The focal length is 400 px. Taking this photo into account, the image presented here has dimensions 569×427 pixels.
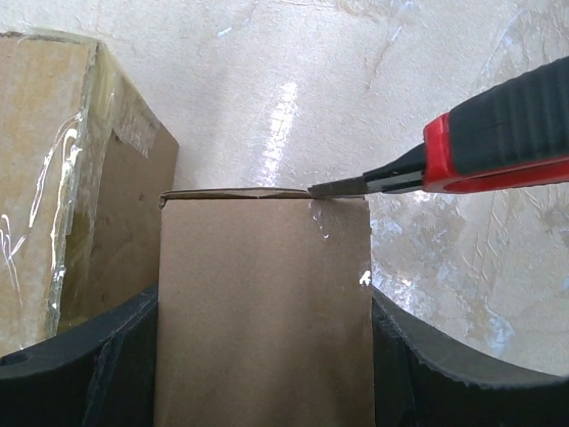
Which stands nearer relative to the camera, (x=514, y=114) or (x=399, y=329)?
(x=514, y=114)

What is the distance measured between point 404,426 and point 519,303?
0.159 metres

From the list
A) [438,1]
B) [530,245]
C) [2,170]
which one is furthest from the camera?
[438,1]

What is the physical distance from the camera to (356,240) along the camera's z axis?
0.371 ft

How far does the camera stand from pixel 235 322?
0.109 meters

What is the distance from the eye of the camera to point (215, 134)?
0.223 m

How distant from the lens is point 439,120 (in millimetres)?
76

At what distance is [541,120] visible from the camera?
64 mm

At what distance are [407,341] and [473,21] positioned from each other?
21.7 cm

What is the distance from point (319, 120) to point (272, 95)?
0.030m

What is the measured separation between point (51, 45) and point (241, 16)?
0.445ft

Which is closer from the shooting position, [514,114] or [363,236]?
[514,114]

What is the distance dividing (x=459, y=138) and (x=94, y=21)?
23.7 centimetres

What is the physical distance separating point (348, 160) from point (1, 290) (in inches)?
6.54

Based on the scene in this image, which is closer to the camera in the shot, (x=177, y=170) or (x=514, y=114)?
(x=514, y=114)

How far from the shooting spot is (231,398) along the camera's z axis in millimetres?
106

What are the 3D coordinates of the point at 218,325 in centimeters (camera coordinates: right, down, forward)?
(-1.8, 3.1, 10.9)

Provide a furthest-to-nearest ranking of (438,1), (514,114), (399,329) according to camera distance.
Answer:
1. (438,1)
2. (399,329)
3. (514,114)

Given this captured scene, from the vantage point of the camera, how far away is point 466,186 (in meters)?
0.083

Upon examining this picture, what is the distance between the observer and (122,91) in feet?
0.467

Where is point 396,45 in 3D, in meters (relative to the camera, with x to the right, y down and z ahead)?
(0.065, -0.097, 0.229)

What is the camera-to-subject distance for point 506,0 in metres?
0.232

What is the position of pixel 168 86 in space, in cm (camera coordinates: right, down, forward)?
(-6.6, -7.2, 22.8)
